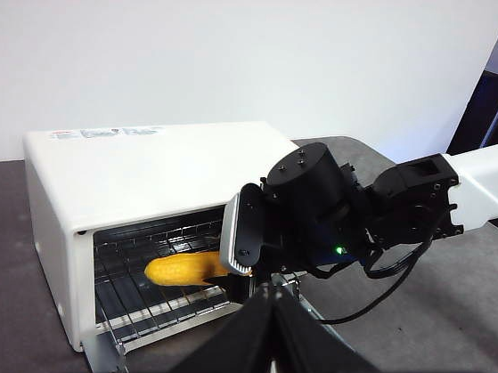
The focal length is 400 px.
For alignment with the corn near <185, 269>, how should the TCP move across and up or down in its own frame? Left 9.0cm, down 12.9cm.
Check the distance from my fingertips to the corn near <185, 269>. 30.9cm.
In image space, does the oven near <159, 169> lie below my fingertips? No.
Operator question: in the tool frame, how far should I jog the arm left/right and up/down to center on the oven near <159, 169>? Left 13.3cm, down 4.6cm.
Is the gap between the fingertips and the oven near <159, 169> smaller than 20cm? No.
